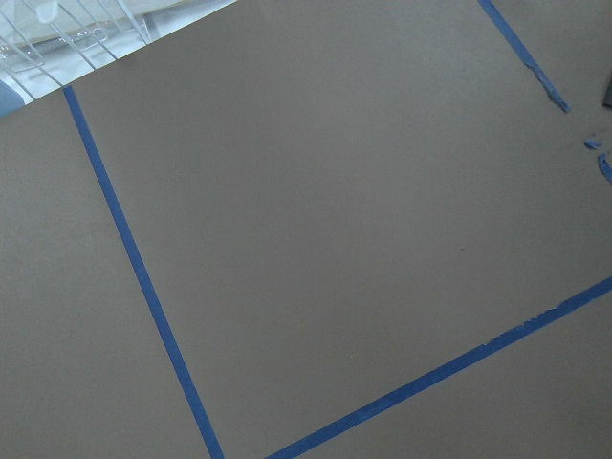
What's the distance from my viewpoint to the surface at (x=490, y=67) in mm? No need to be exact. 414
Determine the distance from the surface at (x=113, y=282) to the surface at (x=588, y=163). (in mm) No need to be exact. 433
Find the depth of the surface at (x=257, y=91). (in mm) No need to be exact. 428
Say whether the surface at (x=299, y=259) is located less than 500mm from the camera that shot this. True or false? true
